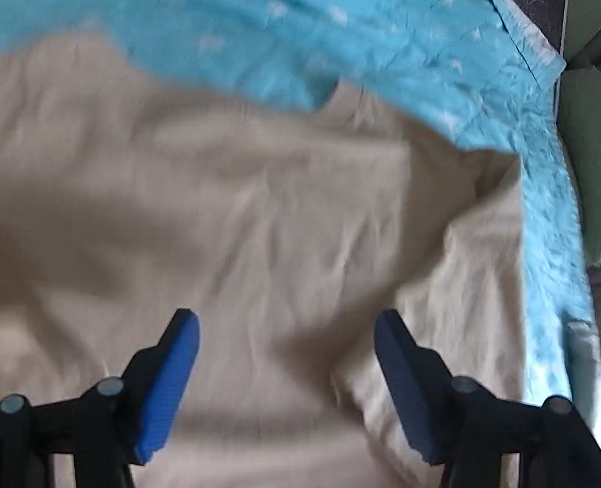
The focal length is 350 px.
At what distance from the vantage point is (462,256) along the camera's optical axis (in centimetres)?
20.0

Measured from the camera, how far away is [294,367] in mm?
151

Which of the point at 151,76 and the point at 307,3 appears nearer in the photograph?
the point at 151,76

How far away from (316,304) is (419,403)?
0.295ft

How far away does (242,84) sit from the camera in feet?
0.645

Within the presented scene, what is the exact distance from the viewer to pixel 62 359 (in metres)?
0.110

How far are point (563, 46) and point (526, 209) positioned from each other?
1.845 feet

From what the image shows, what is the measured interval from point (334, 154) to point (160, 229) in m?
0.101

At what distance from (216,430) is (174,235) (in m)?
0.084

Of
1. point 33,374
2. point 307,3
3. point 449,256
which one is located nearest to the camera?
point 33,374

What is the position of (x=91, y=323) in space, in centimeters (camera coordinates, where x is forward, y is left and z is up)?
(12.0, 8.2, -3.2)

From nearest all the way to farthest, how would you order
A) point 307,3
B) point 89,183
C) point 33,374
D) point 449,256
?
point 33,374 < point 89,183 < point 449,256 < point 307,3

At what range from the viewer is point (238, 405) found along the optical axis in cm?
13.6

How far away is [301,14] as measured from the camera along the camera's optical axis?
27.4 cm

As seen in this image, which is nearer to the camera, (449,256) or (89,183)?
(89,183)

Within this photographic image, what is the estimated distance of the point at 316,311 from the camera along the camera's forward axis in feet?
0.537

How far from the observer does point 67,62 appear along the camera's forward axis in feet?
0.450

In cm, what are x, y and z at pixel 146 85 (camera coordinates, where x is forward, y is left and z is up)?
(15.6, 7.8, 8.1)

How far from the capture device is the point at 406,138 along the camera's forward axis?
0.227 metres

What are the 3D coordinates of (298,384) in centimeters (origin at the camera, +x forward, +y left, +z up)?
(14.9, 0.1, -6.2)

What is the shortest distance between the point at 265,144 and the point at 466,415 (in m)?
0.148

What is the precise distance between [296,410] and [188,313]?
70mm

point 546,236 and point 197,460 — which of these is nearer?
point 197,460
